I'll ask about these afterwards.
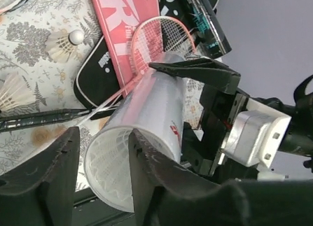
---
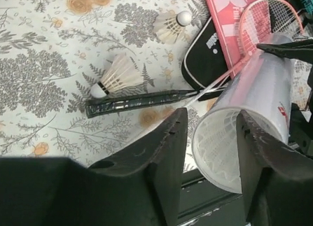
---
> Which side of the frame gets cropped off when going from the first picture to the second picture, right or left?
right
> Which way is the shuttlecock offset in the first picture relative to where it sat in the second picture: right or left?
left
